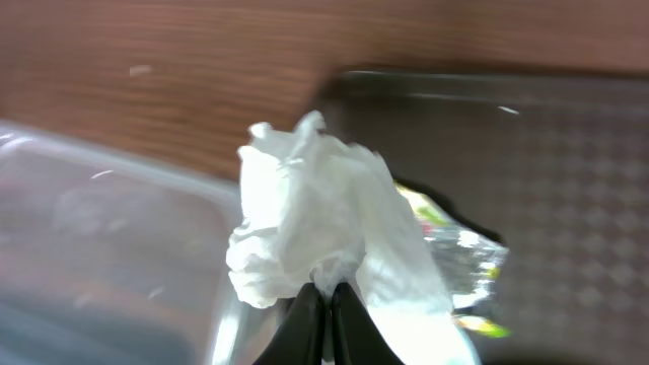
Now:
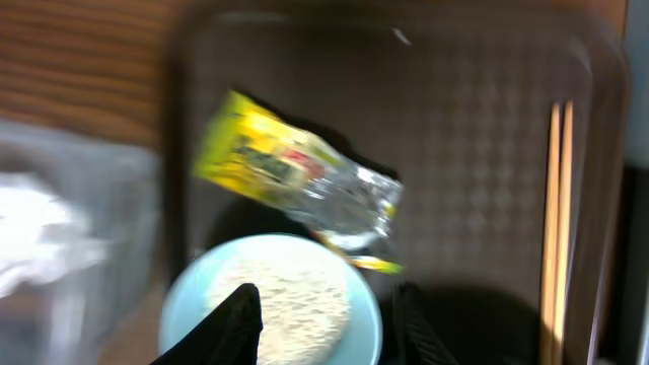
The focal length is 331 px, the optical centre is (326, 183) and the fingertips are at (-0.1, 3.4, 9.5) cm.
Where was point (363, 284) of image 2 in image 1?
[469, 347]
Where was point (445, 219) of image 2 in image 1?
[552, 288]
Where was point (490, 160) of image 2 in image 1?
[602, 231]
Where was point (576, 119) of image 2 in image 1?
out of view
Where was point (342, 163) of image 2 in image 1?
[446, 223]
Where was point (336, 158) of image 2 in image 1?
[440, 218]
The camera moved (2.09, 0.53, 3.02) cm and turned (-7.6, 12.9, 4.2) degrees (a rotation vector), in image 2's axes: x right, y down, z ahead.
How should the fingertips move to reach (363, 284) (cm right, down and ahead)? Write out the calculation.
In image 1: (469, 347)
Lens distortion: small, but the point shifts too little to triangulate reliably
Depth ≈ 17.9 cm
Right of the camera = (x - centre x) · depth / focal length = (363 - 326) · 17.9 / 331 = 2.0 cm
Down from the camera = (y - centre y) · depth / focal length = (284 - 183) · 17.9 / 331 = 5.5 cm
Offset = (right, down, depth) - fingertips = (2.0, 5.5, 17.9) - (-0.1, 3.4, 9.5) = (2.1, 2.1, 8.4) cm
Between the fingers? no
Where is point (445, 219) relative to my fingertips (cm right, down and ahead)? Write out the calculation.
In image 1: (552, 288)
Lens distortion: small, but the point shifts too little to triangulate reliably
Depth ≈ 22.6 cm
Right of the camera = (x - centre x) · depth / focal length = (445 - 326) · 22.6 / 331 = 8.1 cm
Down from the camera = (y - centre y) · depth / focal length = (219 - 183) · 22.6 / 331 = 2.5 cm
Offset = (right, down, depth) - fingertips = (8.1, 2.5, 22.6) - (-0.1, 3.4, 9.5) = (8.2, -0.9, 13.1) cm
Between the fingers? no
